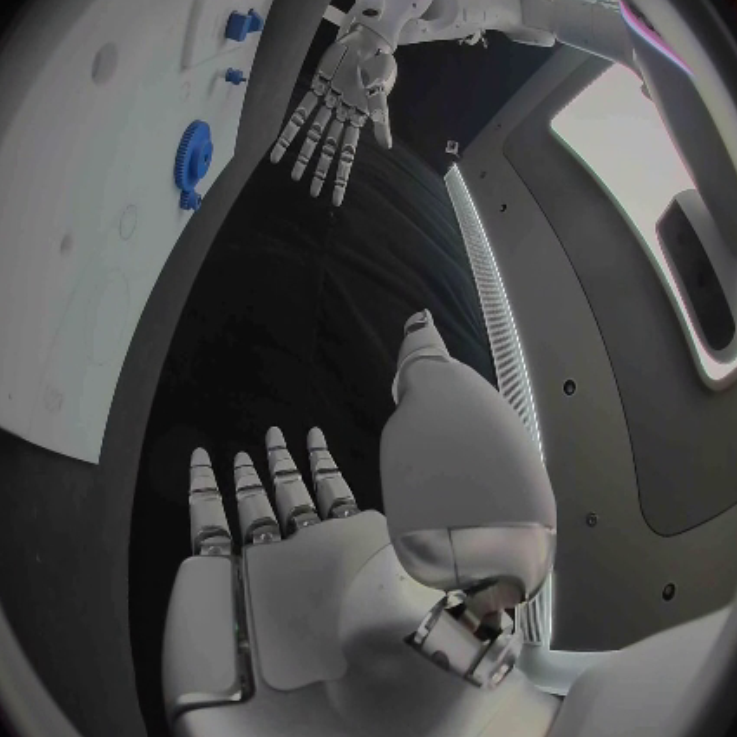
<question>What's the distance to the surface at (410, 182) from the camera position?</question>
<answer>186.2 cm</answer>
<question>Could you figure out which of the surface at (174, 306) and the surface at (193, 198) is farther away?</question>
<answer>The surface at (174, 306)</answer>
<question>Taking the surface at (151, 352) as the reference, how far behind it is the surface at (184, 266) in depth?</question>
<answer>4.3 cm</answer>
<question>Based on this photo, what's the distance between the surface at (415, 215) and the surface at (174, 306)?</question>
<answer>177.6 cm</answer>
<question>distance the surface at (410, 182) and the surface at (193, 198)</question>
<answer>213.4 cm</answer>
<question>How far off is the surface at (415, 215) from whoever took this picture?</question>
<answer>167.2 cm</answer>
